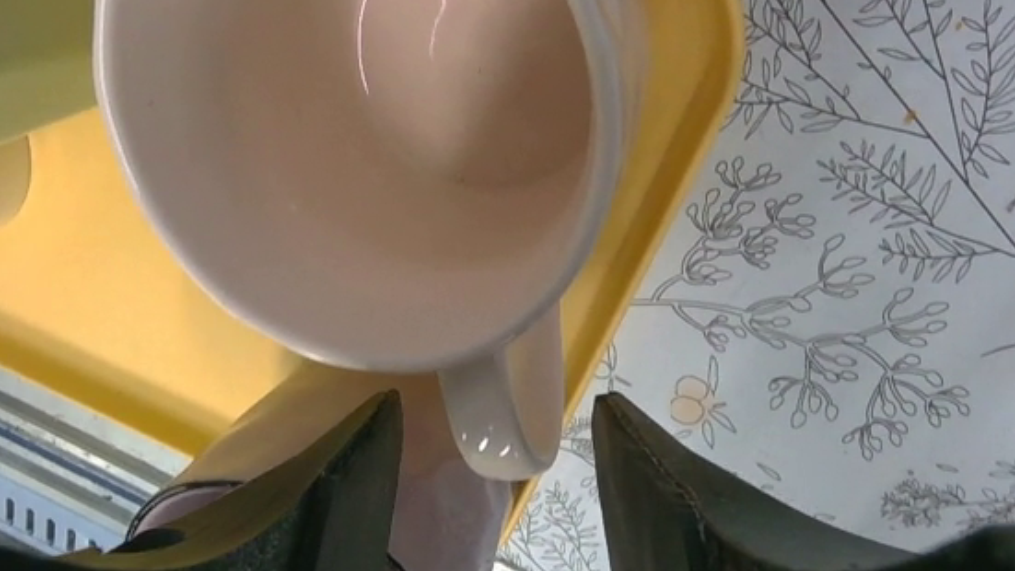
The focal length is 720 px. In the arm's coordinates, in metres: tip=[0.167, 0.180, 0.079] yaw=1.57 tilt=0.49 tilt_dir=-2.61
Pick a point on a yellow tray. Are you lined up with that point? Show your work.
Yellow tray: pixel (70, 295)
Where the gripper would land: (496, 407)
Offset right in the picture ≈ -0.183 m
Offset up in the picture ≈ -0.026 m, ignoring height (the point only appears above the landing spot because of the viewpoint)
Picture right, in the arm's axes = (cos(yaw), sin(yaw)) = (cos(1.57), sin(1.57)) = (0.001, 1.000)
Picture up, in the arm's axes = (-sin(yaw), cos(yaw)) = (-1.000, 0.001)
Move = offset right × picture right + offset up × picture up = -0.183 × (0.001, 1.000) + (-0.026) × (-1.000, 0.001) = (0.026, -0.183) m
New position = tip + move = (0.167, 0.180) + (0.026, -0.183) = (0.193, -0.003) m
Length of the move = √(0.026² + (-0.183)²) = 0.185 m
Lined up (within 0.02 m)? 0.185 ≥ 0.02, so no
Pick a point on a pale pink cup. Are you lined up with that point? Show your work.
Pale pink cup: pixel (369, 70)
Where the gripper would land: (496, 407)
Offset right in the picture ≈ -0.051 m
Offset up in the picture ≈ 0.058 m
Picture right, in the arm's axes = (cos(yaw), sin(yaw)) = (cos(1.57), sin(1.57)) = (0.001, 1.000)
Picture up, in the arm's axes = (-sin(yaw), cos(yaw)) = (-1.000, 0.001)
Move = offset right × picture right + offset up × picture up = -0.051 × (0.001, 1.000) + 0.058 × (-1.000, 0.001) = (-0.058, -0.051) m
New position = tip + move = (0.167, 0.180) + (-0.058, -0.051) = (0.109, 0.129) m
Length of the move = √((-0.058)² + (-0.051)²) = 0.077 m
Lined up (within 0.02 m)? 0.077 ≥ 0.02, so no
